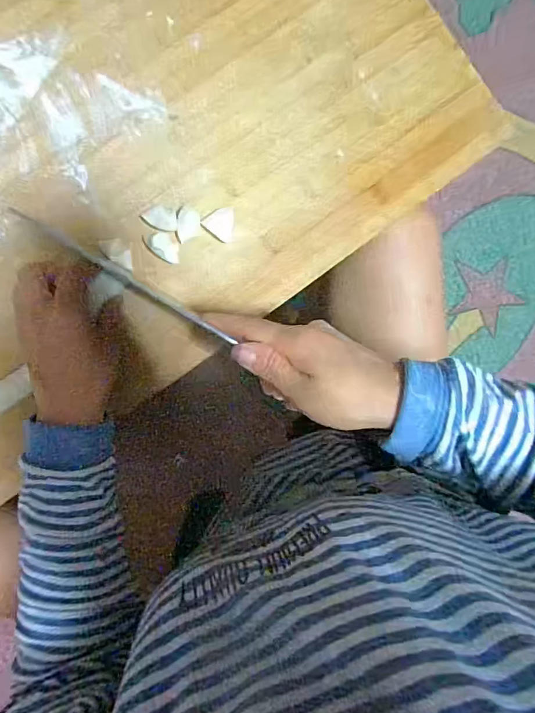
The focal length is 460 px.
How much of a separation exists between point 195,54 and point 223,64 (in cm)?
2.8

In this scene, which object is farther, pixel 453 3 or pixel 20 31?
pixel 453 3

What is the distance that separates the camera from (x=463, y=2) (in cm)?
104.1

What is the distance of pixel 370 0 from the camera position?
0.444 meters

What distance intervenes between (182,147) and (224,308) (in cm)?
15.5

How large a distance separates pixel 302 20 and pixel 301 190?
0.160 meters

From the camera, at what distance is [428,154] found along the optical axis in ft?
1.509

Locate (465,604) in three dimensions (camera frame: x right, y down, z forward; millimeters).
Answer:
(81, 103, 212)

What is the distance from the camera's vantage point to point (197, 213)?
0.412 m

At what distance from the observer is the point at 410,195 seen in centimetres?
46.1

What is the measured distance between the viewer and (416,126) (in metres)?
0.457

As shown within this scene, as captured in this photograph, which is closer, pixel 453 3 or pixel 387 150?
pixel 387 150

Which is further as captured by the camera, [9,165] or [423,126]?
[423,126]

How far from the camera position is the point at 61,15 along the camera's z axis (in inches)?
15.28

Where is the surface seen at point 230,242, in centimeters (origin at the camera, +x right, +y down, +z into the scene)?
(-3.8, -10.9, 42.3)

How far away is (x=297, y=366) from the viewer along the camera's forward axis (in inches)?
12.62

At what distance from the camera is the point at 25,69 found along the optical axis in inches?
15.12

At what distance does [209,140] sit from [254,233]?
0.096m

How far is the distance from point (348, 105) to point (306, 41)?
7.2 centimetres

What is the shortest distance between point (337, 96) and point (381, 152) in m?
0.068

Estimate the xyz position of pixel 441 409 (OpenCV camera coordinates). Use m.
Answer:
(0.103, 0.030, 0.298)
